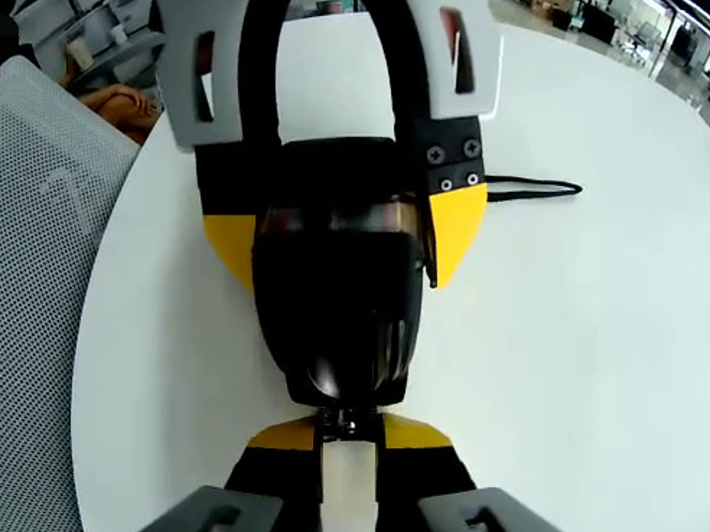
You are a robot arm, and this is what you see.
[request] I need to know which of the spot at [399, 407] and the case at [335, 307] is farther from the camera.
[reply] the spot at [399, 407]
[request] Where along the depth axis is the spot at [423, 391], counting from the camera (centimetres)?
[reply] 12.4 centimetres
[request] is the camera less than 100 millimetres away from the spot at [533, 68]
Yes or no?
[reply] no
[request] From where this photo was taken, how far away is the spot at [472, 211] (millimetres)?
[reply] 95 millimetres
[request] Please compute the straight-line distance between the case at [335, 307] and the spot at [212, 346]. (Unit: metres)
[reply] 0.100 metres
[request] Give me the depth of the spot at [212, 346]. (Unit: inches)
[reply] 5.4 inches
